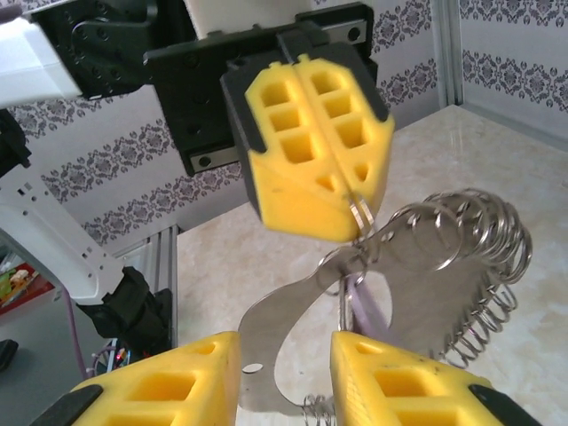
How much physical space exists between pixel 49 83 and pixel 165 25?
102 mm

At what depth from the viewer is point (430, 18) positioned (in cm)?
73.6

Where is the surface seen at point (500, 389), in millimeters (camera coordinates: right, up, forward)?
(223, -177, 355)

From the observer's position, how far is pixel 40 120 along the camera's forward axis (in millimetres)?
654

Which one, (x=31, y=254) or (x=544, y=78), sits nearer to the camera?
(x=31, y=254)

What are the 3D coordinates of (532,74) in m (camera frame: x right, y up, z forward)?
(0.441, 0.253, 0.612)

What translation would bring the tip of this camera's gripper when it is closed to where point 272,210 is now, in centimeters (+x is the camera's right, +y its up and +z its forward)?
(-0.5, 3.7, 2.6)

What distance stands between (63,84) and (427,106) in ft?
2.657

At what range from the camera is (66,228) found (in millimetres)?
422

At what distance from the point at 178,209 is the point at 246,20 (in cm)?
71.4

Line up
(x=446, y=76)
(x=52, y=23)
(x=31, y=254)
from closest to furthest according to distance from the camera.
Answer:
1. (x=52, y=23)
2. (x=31, y=254)
3. (x=446, y=76)

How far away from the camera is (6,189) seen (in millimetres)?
360

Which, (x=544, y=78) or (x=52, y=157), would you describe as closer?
(x=544, y=78)

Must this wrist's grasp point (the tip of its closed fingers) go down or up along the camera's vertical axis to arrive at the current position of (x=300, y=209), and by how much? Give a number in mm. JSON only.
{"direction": "up", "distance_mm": 38}

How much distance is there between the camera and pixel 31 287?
84.1 cm

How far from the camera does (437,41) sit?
0.762m

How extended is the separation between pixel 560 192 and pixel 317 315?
403 mm

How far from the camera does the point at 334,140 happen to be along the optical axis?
11.2 centimetres

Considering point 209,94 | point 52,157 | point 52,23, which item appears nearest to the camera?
point 209,94

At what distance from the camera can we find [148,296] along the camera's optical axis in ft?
1.815

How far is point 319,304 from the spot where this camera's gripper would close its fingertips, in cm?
43.8

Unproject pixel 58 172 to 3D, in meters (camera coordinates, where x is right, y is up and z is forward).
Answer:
(-0.465, 0.091, 0.711)

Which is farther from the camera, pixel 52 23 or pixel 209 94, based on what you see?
pixel 52 23

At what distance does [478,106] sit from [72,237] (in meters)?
0.827

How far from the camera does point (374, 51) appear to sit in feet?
2.446

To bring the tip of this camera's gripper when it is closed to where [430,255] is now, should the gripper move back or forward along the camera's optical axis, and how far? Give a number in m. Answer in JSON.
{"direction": "forward", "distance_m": 0.022}

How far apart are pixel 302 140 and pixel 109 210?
2.548 ft
